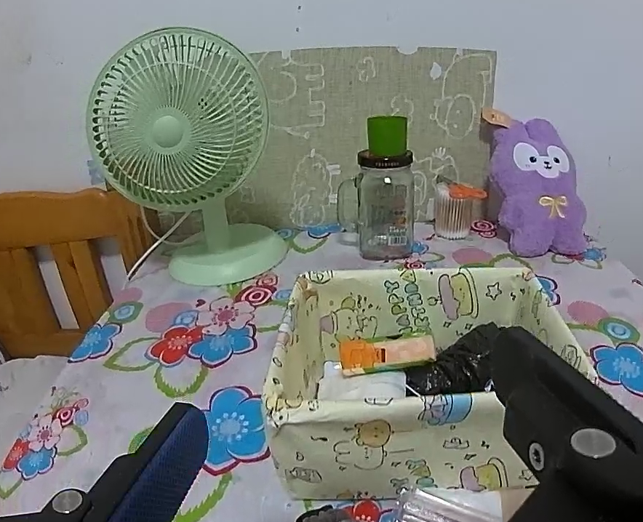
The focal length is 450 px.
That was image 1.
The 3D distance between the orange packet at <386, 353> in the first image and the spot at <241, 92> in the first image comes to 31.0cm.
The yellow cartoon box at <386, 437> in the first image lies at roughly 23.3cm from the camera.
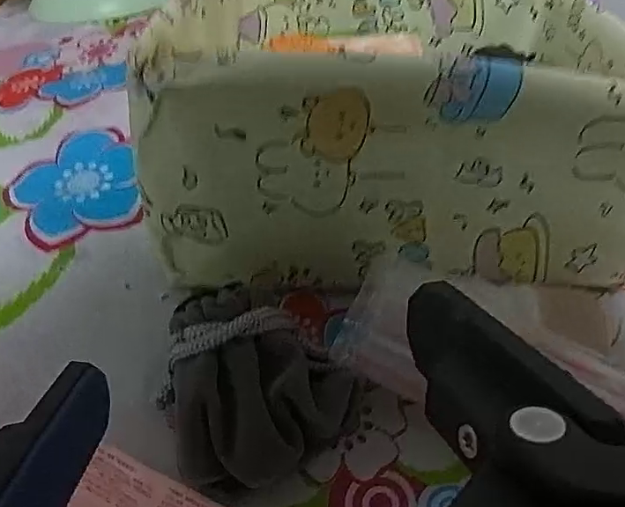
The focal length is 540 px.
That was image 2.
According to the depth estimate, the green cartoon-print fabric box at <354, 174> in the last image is 16.4cm from the camera.
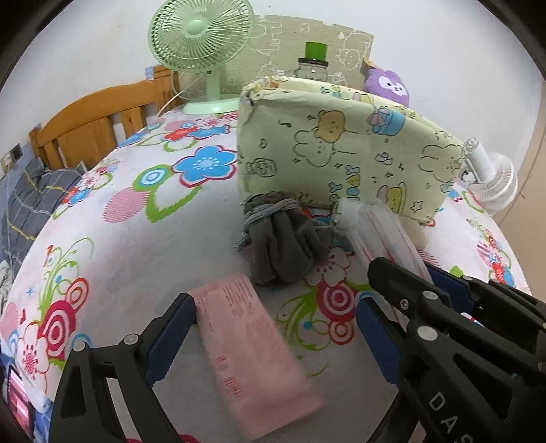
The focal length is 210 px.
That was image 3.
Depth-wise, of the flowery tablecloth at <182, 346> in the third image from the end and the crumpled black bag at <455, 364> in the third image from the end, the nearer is the crumpled black bag.
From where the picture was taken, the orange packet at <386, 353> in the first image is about 32.2cm away.
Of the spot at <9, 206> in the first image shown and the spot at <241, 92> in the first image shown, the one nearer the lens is the spot at <241, 92> in the first image shown.
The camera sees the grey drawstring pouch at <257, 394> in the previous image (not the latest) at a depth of 14.4cm.
